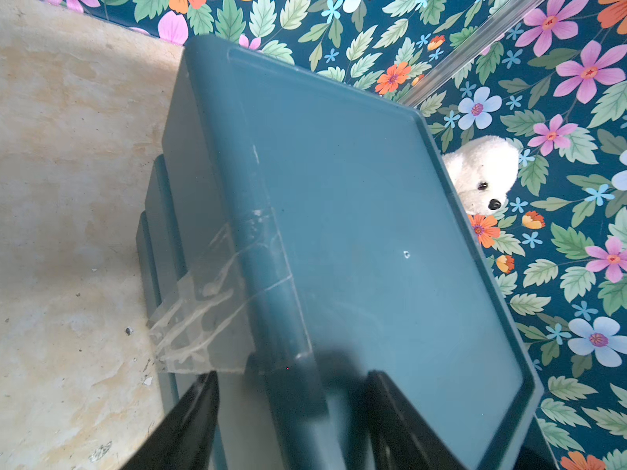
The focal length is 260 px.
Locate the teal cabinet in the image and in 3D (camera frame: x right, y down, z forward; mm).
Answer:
(359, 203), at (23, -15, 138)

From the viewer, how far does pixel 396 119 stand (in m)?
0.196

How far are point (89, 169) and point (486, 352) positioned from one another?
37.3 centimetres

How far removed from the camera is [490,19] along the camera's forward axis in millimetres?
589

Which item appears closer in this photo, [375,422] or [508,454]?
[375,422]

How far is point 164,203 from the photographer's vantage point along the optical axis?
15.2cm

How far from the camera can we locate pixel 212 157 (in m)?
0.098

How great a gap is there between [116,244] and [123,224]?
0.072 ft

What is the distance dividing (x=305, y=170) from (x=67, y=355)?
24.6cm

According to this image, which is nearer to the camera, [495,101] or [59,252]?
[59,252]

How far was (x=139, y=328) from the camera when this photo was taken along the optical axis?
0.237 metres

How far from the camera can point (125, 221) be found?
260mm

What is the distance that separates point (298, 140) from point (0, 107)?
31.6cm

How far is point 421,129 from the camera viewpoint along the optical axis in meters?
0.212

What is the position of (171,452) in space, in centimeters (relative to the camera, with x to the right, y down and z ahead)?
(-3.4, 4.9, 6.0)

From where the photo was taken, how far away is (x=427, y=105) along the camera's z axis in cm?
73.6

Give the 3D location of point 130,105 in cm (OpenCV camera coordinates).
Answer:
(-22.6, -14.9, 30.7)

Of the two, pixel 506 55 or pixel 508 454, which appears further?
pixel 506 55
